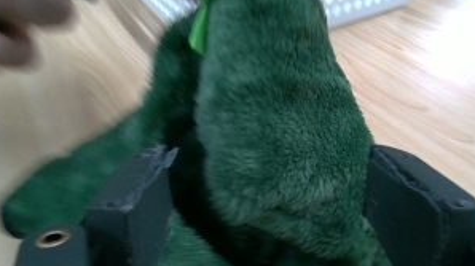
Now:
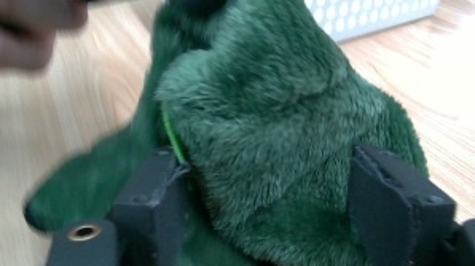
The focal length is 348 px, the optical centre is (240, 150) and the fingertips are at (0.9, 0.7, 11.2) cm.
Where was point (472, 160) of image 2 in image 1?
[438, 150]
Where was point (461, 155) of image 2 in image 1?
[428, 146]
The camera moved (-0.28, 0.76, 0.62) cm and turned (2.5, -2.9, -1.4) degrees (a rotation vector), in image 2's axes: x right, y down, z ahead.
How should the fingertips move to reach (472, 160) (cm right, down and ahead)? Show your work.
Same point in image 1: (438, 150)
Lens distortion: small
Corrected for the turn = (438, 150) rotated by (-2.5, 2.9, 1.4) degrees = (462, 171)
Parallax in y = 171 - 160 = 11 px
Pixels from centre = 171 - 150 = 21 px
Depth = (focal length * move down - pixels from centre * move ahead) / parallax = (348 * 0.76 - 21 * 0.62) / 11 = (264.48 - 13.02) / 11 = 251.46 / 11 = 22.9 cm
Right of the camera ~ 15.5 cm
Down from the camera ~ 0.6 cm
Offset = (right, down, depth) - fingertips = (15.5, 0.6, 22.9) - (0.9, 0.7, 11.2) = (14.6, -0.1, 11.7) cm
Between the fingers? no
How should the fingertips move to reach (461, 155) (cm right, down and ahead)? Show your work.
Same point in image 1: (428, 146)
Lens distortion: small
Corrected for the turn = (428, 146) rotated by (-2.5, 2.9, 1.4) degrees = (451, 166)
Parallax in y = 166 - 155 = 11 px
Pixels from centre = 166 - 150 = 16 px
Depth = (focal length * move down - pixels from centre * move ahead) / parallax = (348 * 0.76 - 16 * 0.62) / 11 = (264.48 - 9.92) / 11 = 254.56 / 11 = 23.1 cm
Right of the camera ~ 14.9 cm
Down from the camera ~ 0.3 cm
Offset = (right, down, depth) - fingertips = (14.9, 0.3, 23.1) - (0.9, 0.7, 11.2) = (14.0, -0.4, 11.9) cm
Between the fingers? no
